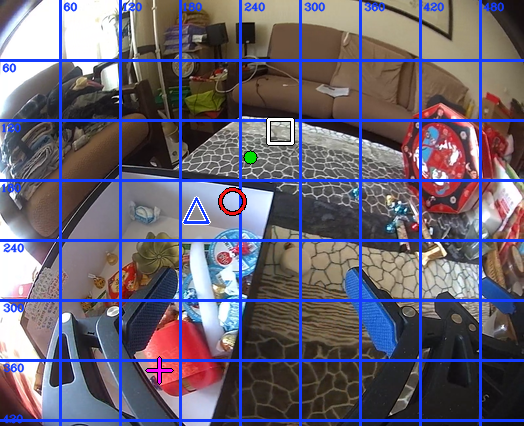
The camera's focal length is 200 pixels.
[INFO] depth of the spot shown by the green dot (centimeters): 50
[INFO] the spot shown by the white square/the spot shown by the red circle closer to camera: spot shown by the red circle
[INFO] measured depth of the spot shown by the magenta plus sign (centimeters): 13
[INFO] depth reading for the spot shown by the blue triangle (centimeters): 33
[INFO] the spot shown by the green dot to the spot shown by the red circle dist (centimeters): 25
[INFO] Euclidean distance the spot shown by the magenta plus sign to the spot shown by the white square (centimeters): 65
